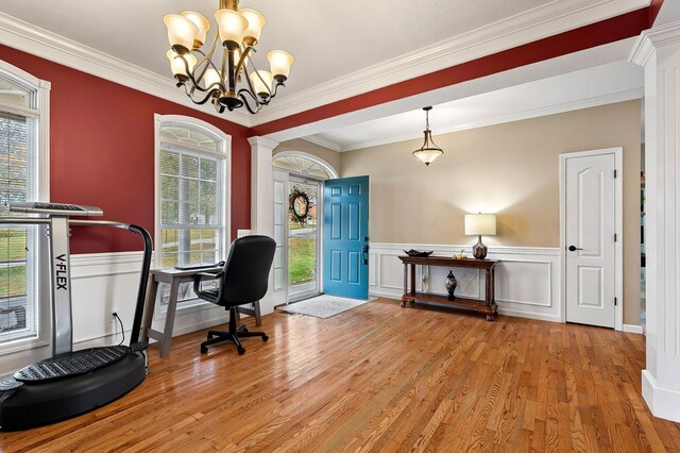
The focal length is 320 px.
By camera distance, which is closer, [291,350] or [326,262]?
[291,350]

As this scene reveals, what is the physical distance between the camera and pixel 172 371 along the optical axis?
2.60 meters

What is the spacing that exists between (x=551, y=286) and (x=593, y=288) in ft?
1.36

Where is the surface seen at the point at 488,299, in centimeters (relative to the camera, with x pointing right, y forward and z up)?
(196, 422, -96)

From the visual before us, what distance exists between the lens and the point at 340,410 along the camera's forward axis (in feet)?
6.76

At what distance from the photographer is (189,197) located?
12.0 feet

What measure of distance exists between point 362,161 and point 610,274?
12.7 ft

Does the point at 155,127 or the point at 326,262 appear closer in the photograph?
the point at 155,127

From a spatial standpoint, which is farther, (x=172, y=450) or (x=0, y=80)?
(x=0, y=80)

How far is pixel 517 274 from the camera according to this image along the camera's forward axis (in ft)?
14.1

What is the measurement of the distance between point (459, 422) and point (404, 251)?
10.2 ft

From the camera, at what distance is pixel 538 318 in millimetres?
4156

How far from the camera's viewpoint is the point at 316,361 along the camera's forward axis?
2.83m

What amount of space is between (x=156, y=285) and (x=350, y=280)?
298cm

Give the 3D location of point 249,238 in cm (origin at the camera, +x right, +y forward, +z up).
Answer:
(-83, 291, -11)

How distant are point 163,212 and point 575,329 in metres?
4.87

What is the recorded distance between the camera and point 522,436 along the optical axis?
5.91 ft

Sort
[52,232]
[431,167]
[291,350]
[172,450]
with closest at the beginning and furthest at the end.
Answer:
[172,450]
[52,232]
[291,350]
[431,167]

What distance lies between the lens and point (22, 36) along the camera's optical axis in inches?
96.8

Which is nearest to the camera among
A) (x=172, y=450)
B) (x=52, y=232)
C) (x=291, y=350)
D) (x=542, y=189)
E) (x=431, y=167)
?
(x=172, y=450)

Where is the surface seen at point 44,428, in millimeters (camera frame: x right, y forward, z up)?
(-1728, 1863, -1176)

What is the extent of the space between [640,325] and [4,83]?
21.1 feet

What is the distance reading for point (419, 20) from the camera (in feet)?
7.77
